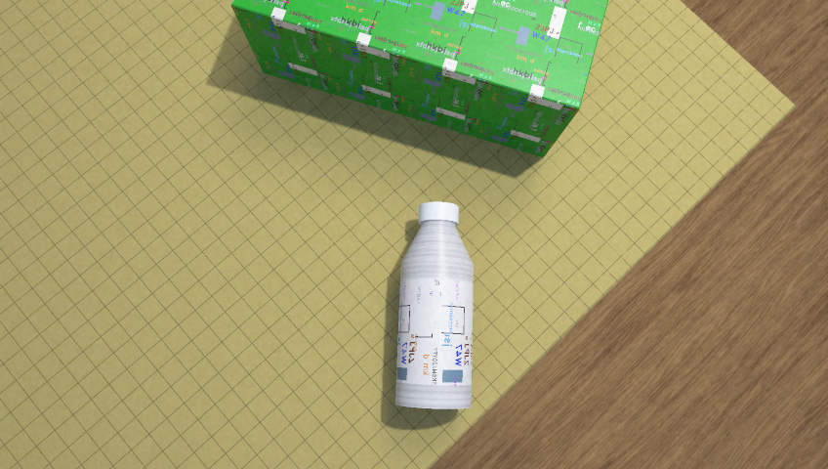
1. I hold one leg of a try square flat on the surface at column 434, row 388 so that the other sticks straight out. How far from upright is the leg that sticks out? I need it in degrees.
2 deg.
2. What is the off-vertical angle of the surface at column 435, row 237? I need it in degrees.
63 deg.
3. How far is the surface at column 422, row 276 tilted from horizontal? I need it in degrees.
26 deg.
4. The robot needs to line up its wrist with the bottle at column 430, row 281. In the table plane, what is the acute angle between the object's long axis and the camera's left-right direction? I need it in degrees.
88 deg.
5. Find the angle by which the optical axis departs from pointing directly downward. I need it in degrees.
12 deg.
